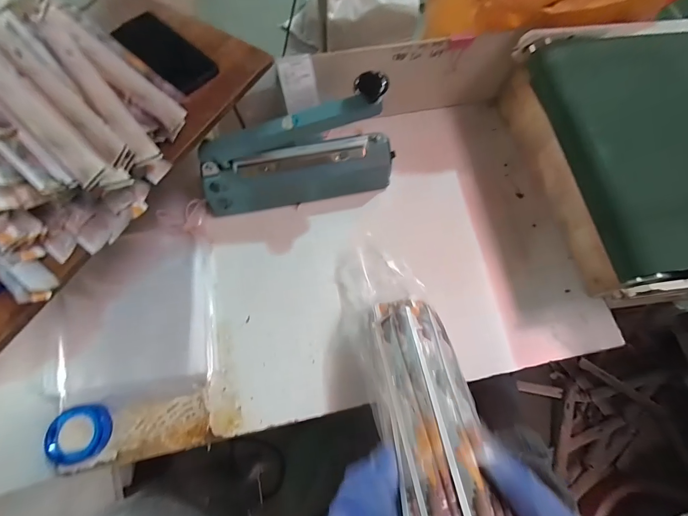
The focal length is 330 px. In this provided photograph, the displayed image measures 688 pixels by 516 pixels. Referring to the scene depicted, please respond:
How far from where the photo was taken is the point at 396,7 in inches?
51.23

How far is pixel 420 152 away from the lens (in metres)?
0.632

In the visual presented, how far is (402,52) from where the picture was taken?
541 mm

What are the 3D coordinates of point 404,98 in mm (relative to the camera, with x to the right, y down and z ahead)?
(111, -292, 603)

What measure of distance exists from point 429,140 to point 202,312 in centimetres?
50.9

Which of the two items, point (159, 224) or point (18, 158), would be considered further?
point (159, 224)

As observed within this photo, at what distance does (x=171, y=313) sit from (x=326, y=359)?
24.9 centimetres

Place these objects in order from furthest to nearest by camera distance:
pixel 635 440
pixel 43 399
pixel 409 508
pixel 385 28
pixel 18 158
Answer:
pixel 385 28, pixel 635 440, pixel 43 399, pixel 18 158, pixel 409 508

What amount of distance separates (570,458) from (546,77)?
35.53 inches

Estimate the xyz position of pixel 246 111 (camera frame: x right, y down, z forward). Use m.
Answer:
(-0.173, -0.259, 0.584)

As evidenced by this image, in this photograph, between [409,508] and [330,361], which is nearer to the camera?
[409,508]

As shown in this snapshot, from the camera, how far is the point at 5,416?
375 millimetres

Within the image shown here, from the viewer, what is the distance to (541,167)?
0.574m

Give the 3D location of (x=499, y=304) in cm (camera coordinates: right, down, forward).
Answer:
(24.4, 7.3, 51.7)

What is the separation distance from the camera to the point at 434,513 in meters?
0.292

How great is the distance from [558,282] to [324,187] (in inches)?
16.37

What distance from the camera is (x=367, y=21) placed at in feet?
4.451

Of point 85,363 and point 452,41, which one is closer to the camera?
point 85,363

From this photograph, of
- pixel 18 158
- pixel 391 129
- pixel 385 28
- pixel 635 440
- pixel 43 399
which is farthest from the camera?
pixel 385 28

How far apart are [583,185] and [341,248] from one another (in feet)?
1.170

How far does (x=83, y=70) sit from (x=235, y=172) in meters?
0.216

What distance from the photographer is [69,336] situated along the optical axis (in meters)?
0.462

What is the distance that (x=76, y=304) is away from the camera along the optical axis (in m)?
0.480
